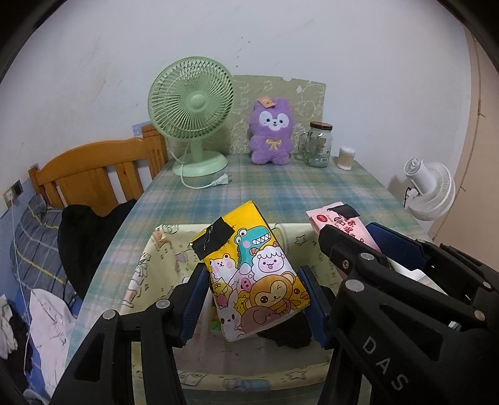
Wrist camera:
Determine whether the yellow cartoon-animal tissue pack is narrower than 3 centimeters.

no

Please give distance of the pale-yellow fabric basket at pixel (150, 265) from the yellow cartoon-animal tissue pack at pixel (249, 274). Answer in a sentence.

A string stretched from the pale-yellow fabric basket to the yellow cartoon-animal tissue pack would measure 11.9 centimeters.

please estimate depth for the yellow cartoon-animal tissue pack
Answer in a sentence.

The distance from the camera to the yellow cartoon-animal tissue pack is 9.9 centimeters.

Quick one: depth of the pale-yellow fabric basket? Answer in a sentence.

Measured from the camera, the pale-yellow fabric basket is 16.4 centimeters away.

